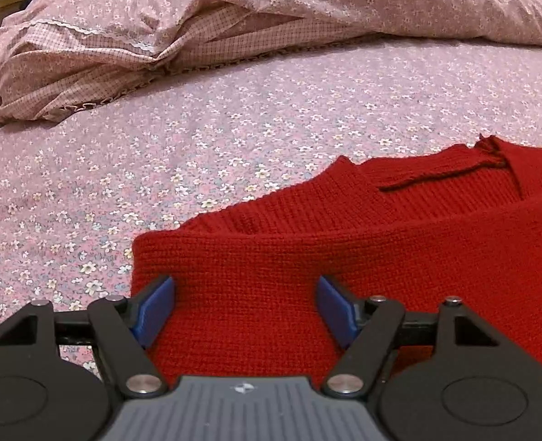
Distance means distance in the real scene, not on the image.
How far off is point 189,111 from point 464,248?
1.040 feet

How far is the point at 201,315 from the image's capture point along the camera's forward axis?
13.8 centimetres

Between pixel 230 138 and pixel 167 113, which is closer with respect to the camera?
pixel 230 138

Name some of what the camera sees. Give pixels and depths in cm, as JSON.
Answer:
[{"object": "crumpled pink quilt", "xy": [246, 7], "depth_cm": 40.5}, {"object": "bed", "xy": [246, 135], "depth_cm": 31.3}, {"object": "red sweater", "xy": [405, 262], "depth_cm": 15.1}]

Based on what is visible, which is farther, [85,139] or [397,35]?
[397,35]

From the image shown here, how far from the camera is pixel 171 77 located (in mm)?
460

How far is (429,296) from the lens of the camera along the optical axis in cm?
14.4

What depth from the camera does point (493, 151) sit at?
0.788 feet

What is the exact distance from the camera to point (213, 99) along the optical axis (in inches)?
14.94

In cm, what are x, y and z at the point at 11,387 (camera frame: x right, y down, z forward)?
(-5.1, 3.5, 4.7)

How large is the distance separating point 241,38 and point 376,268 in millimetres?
407

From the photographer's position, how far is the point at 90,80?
16.30 inches

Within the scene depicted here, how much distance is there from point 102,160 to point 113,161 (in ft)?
0.05

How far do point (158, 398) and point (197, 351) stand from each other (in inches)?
2.96

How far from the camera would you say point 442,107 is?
31.8cm

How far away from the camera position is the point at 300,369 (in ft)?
0.42

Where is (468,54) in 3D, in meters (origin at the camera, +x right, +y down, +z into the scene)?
(0.321, -0.256, 0.430)

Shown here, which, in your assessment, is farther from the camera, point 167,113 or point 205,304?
point 167,113
